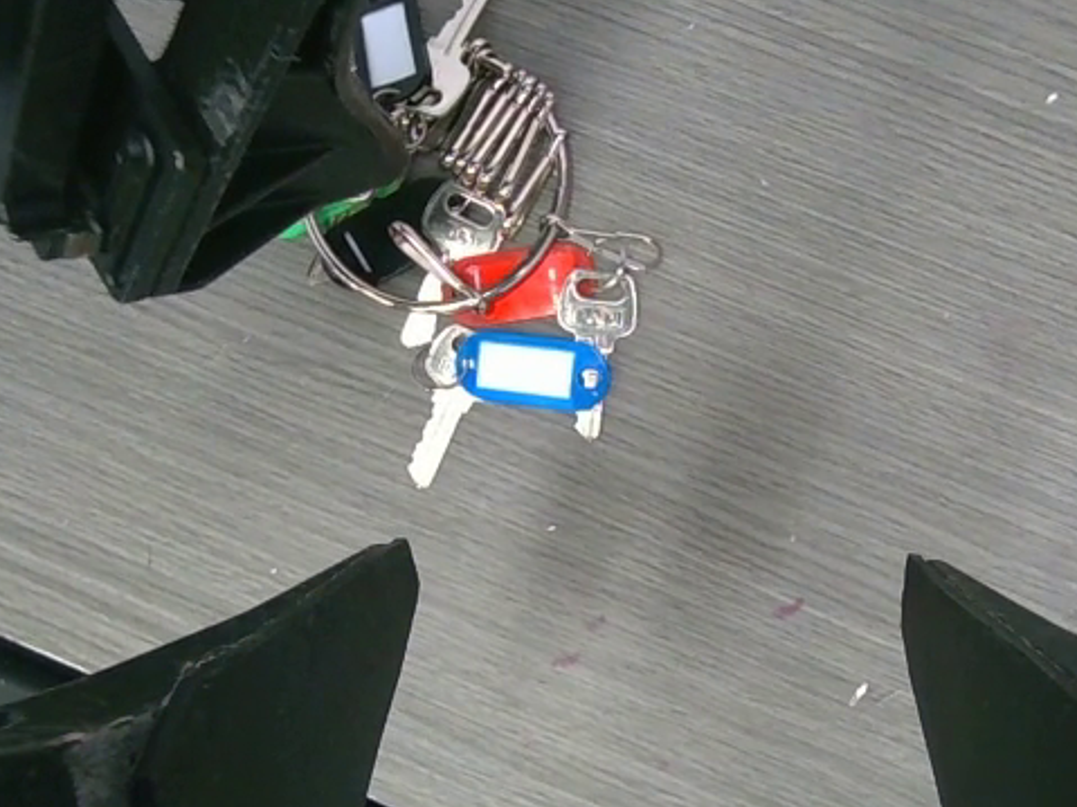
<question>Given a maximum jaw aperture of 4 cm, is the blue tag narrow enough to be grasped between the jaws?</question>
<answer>Yes.</answer>
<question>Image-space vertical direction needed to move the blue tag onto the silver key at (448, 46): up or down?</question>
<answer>up</answer>
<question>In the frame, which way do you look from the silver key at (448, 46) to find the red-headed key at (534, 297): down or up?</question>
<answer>down</answer>
